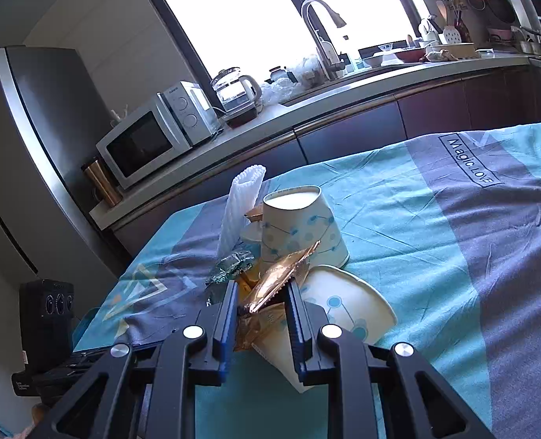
Judging by eye, the tipped cup at pixel column 348, row 309 is 138 mm from the camera.
Judging by eye, the spot at column 262, row 299 is 115 mm from the camera.
Judging by eye, the spot at column 264, row 237 is 212 mm from the camera.
Judging by eye, the spot at column 236, row 240 is 300 mm from the camera.
Judging by eye, the spot at column 351, row 116 is 621 mm from the camera.
Judging by eye, the spot at column 179, row 116 is 777 mm from the camera.
The camera is separated from the spot at column 421, row 267 by 180 mm.
Along the camera's viewing axis, the spot at column 268, row 332 is 134 mm out.
